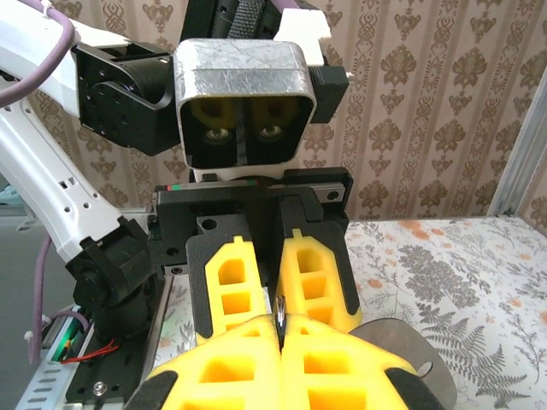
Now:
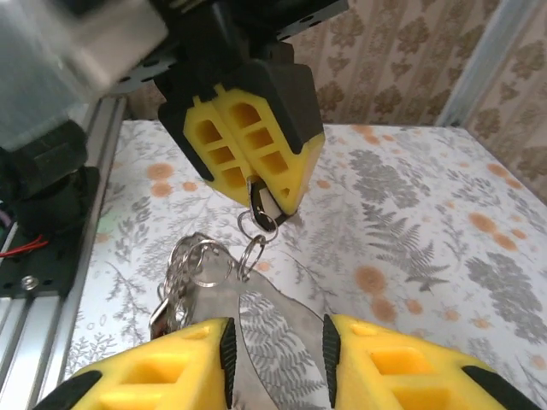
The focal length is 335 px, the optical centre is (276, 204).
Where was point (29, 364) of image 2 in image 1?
out of view
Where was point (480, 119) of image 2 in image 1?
[535, 207]
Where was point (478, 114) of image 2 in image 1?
[532, 202]
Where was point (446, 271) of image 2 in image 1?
[524, 383]
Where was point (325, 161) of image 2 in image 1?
[374, 259]
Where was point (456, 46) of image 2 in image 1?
[495, 141]
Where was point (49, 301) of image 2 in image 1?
[115, 407]
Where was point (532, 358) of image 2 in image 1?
out of view
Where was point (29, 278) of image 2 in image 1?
[100, 384]
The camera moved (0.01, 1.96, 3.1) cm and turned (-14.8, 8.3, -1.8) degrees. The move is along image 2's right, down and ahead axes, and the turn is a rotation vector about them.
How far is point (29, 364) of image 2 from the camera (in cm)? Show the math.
In image 1: out of view, so can't triangulate
Depth ≈ 29.0 cm
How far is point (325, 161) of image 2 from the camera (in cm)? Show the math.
In image 1: (374, 259)
Lens distortion: small
Without the rotation = (374, 259) rotated by (14.8, -8.3, 1.8) degrees = (322, 174)
Parallax in y = 174 - 161 = 13 px
Pixels from centre = 174 - 204 = -30 px
Depth = (focal length · move down - pixels from centre · move ahead) / parallax = (335 · 1.96 - (-30) · 3.1) / 13 = (656.6 - (-93)) / 13 = 749.6 / 13 = 57.7 cm
